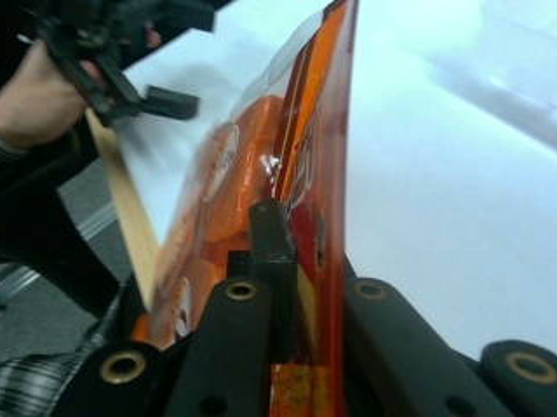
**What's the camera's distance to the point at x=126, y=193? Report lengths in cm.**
33.4 cm

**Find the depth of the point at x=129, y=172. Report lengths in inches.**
13.6 in

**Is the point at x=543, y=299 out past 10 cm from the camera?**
yes

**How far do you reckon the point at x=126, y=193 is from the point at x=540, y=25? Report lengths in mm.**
341 mm

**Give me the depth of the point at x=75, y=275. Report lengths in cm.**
45.9 cm

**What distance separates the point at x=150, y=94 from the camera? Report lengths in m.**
0.266 m

